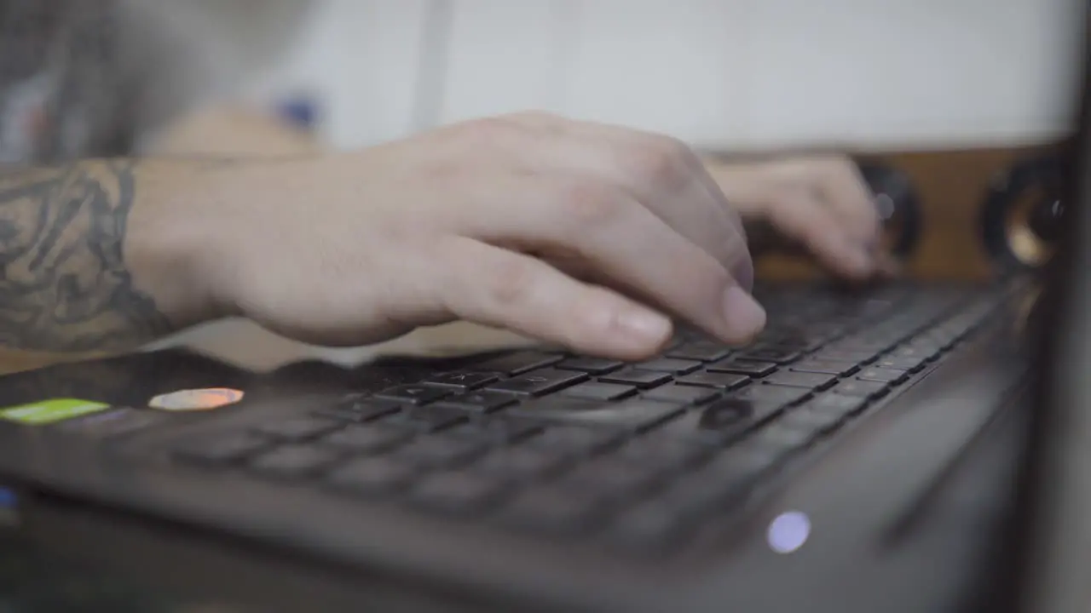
Query: Estimate depth: the laptop keyboard.
Result: About 0.298 m.
Query: How much distance separates the camera from the spot at pixel [32, 522]?
Result: About 0.265 m.
Query: I'm checking: the spot at pixel [589, 223] further than 0.8 m from the camera? Return a boolean.
Result: False
Query: Does the gap between the lens and the spot at pixel [416, 191] exceed 0.19 m? Return a boolean.
Result: True
